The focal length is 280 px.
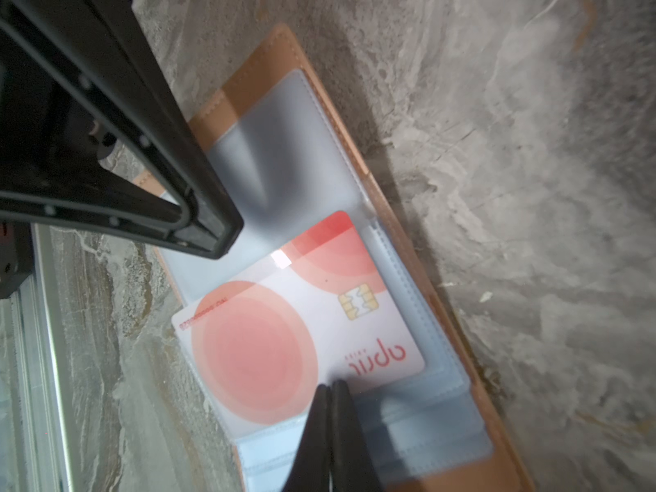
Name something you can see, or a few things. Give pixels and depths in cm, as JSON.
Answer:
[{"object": "credit cards", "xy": [294, 324], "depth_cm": 9.6}, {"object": "tan card holder", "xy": [390, 222], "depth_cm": 9.0}]

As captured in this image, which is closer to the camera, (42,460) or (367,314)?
(367,314)

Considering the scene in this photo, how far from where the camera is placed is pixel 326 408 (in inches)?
3.15

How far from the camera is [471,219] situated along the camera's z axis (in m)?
0.088

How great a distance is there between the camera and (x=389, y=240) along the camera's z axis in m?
0.087

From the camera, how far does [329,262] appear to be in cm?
9.0

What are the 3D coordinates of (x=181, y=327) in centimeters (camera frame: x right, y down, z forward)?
(-5.9, 3.1, 11.2)

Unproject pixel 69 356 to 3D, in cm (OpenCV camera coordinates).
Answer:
(-17.9, 7.2, 19.2)

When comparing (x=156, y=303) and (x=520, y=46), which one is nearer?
(x=520, y=46)

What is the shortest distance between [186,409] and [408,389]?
4.56 inches

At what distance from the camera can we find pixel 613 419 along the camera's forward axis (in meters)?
0.072

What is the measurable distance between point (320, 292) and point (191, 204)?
47 mm

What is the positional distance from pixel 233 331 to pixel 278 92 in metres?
0.085

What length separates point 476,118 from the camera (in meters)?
0.090

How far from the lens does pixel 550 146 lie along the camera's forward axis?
0.264 ft

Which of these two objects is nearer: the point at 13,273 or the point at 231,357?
the point at 231,357

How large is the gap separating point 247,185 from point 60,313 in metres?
0.202

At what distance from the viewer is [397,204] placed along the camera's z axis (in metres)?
0.099
